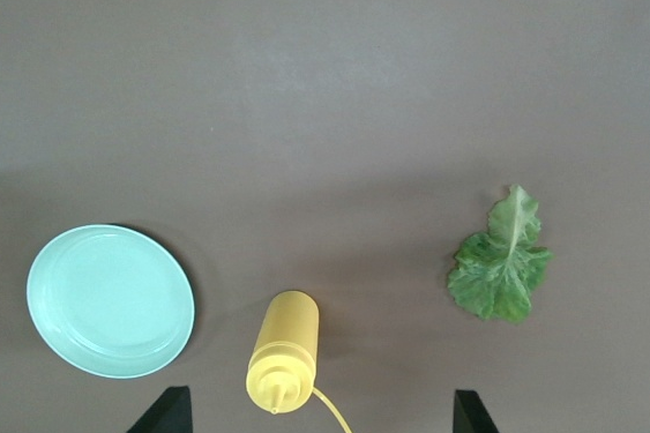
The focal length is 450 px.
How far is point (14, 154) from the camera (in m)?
0.514
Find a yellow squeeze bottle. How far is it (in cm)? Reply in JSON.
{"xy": [282, 368], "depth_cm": 40.0}
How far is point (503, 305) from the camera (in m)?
0.554
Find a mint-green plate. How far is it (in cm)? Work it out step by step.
Location: (111, 300)
Opposite edges: (28, 301), (193, 301)
Size in the image = 193 - 28 = 165 px
Actual size ≈ 19.7 cm
Depth = focal length × actual size / size in the image = 450 × 19.7 / 165 = 53.7 cm
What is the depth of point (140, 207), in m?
0.532
